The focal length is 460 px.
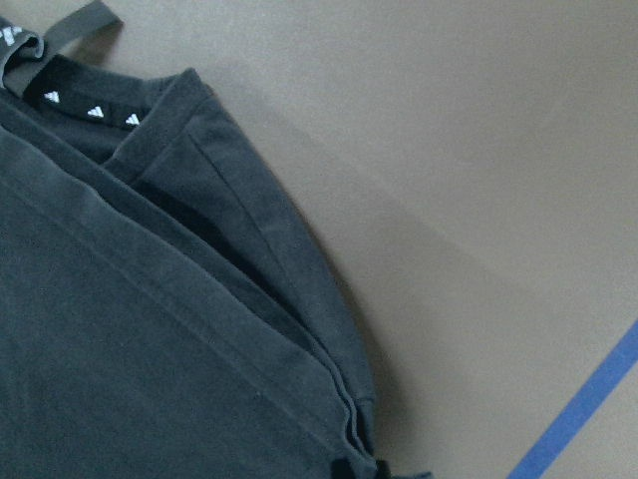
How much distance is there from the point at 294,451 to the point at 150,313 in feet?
0.270

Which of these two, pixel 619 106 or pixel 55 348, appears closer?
pixel 619 106

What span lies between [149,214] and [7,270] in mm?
72

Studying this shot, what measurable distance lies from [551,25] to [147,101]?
0.172 m

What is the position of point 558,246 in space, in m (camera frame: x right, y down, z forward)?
(0.096, 0.004, 0.185)

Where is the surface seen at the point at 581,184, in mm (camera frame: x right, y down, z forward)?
(104, -21, 183)

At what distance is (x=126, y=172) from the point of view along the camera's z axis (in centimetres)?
20.5

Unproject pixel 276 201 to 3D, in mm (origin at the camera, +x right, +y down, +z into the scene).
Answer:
(-19, -16, 196)

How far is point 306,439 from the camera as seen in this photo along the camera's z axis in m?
0.180

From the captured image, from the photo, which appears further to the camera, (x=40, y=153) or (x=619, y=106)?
(x=40, y=153)

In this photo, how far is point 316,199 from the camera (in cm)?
19.7

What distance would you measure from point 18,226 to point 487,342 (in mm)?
212

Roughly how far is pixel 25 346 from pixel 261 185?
13.1cm

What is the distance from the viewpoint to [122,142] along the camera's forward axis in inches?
8.07

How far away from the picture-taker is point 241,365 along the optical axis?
0.188m

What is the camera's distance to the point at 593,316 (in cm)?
18.3

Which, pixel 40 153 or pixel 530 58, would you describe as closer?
pixel 530 58

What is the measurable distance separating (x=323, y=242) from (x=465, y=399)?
87 millimetres

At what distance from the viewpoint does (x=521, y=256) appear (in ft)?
0.612

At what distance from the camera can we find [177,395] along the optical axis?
7.64 inches

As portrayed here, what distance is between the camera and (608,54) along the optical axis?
0.593 feet
